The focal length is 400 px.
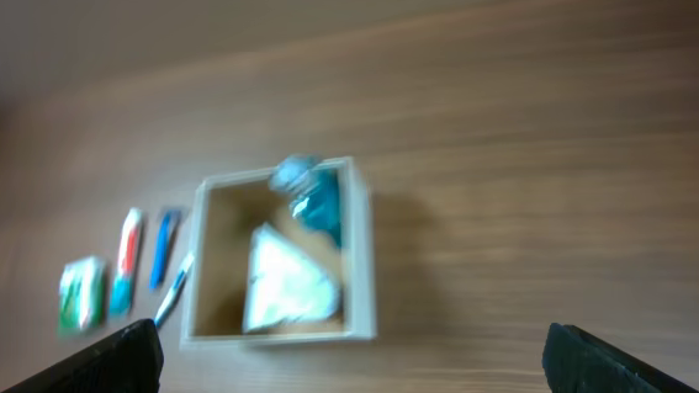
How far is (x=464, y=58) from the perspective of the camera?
56.7cm

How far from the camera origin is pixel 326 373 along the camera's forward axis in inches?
18.54

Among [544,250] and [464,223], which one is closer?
[544,250]

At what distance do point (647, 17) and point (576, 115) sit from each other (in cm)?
17.3

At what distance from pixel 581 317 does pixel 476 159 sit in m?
0.216

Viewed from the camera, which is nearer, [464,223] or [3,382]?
[464,223]

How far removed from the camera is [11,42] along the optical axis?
687mm

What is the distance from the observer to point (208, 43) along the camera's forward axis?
68.2 centimetres

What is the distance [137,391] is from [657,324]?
1.575 ft

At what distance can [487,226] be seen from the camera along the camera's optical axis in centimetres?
47.6

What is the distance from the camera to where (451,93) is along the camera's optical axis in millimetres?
554

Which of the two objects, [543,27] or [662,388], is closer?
[662,388]

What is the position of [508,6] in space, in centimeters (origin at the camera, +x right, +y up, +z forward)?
(23.5, 28.0, 57.7)

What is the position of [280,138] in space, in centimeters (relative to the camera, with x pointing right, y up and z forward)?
(-10.4, 8.8, 61.0)

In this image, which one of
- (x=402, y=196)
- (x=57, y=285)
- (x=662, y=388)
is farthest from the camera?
(x=57, y=285)

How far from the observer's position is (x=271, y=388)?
483 mm

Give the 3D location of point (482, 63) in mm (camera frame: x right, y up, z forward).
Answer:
(188, 188, 556)

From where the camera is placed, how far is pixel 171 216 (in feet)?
1.999

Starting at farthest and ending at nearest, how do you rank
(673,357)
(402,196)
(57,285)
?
1. (57,285)
2. (402,196)
3. (673,357)

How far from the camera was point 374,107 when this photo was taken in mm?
581

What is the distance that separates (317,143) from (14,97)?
694 millimetres

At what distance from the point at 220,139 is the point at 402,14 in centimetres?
34.8

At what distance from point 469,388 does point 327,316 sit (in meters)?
0.177
